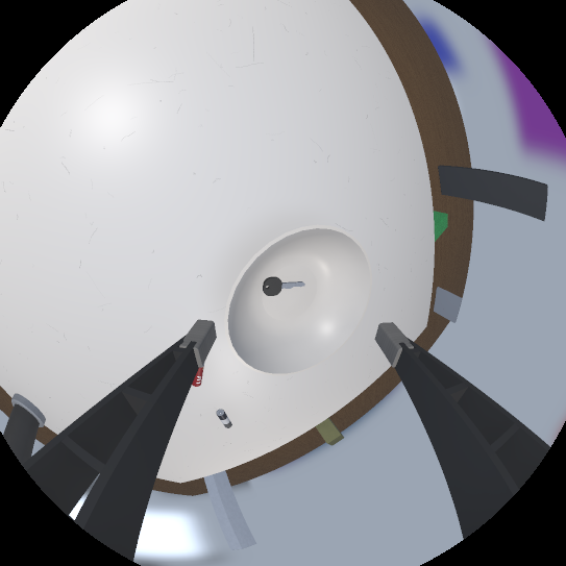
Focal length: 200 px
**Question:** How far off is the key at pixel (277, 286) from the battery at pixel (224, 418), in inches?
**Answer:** Approximately 9.2 inches.

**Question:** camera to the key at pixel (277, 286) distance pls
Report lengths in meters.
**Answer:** The key at pixel (277, 286) sits about 0.211 meters away.

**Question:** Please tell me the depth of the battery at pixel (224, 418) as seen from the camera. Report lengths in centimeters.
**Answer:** About 25.6 centimeters.

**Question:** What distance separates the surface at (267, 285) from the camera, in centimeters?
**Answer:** Depth: 20.5 centimeters.

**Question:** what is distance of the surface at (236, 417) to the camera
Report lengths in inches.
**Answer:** Maybe 11.3 inches.

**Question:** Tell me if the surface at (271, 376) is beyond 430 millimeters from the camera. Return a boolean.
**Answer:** False

